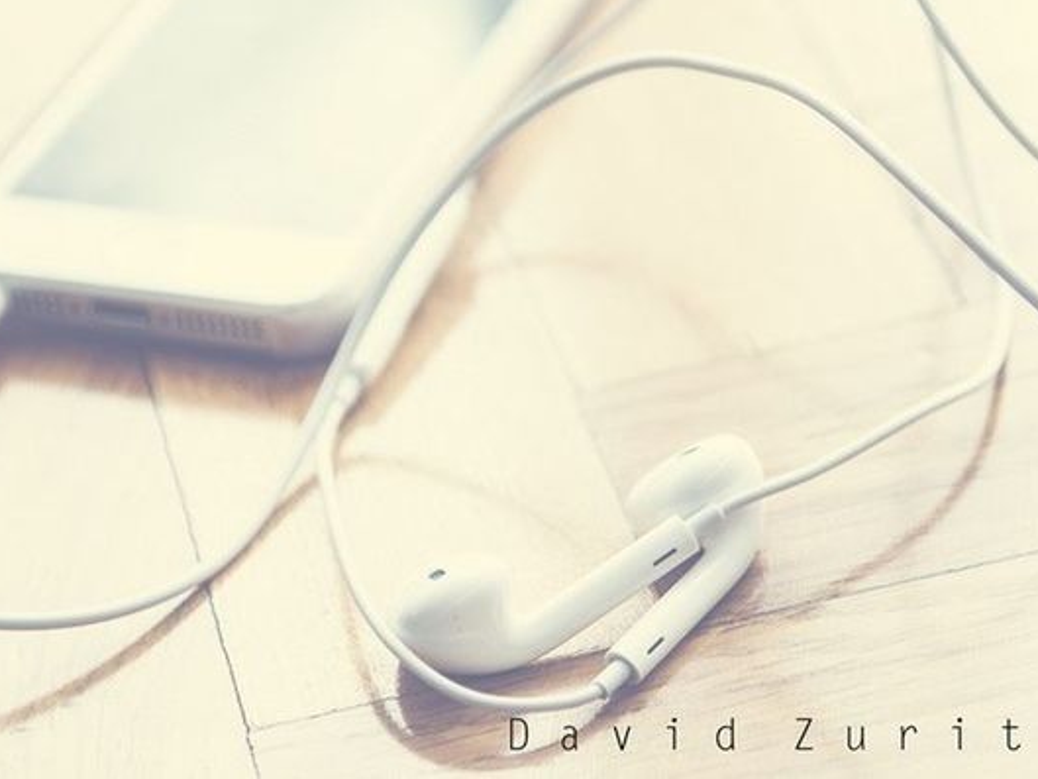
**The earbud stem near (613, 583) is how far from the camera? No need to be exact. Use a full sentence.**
The camera sees the earbud stem near (613, 583) at a depth of 42 cm.

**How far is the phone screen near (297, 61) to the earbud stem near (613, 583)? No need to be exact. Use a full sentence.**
From the phone screen near (297, 61) to the earbud stem near (613, 583) it is 13 cm.

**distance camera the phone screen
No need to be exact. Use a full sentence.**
The scene depth at the phone screen is 51 cm.

